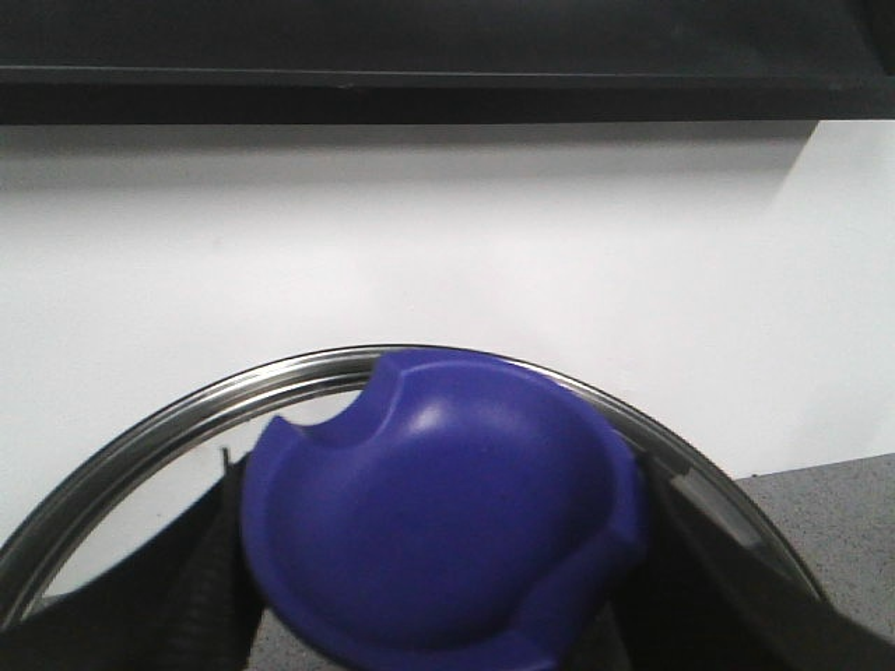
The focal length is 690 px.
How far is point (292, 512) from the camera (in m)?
0.090
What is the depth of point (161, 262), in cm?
35.9
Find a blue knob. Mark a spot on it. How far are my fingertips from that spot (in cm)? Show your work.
Where the fingertips would meet: pixel (445, 503), depth ≈ 11.6 cm
Blue knob: pixel (445, 527), depth ≈ 10.4 cm
Ahead = object depth - fingertip depth = 10.4 - 11.6 = -1.2 cm
Right of the fingertips ≈ 0.0 cm
Down from the fingertips ≈ 0.0 cm
Total distance = √(ahead² + right² + down²) = √((-1.2)² + 0.0² + 0.0²) = 1.2 cm
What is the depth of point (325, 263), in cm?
38.5
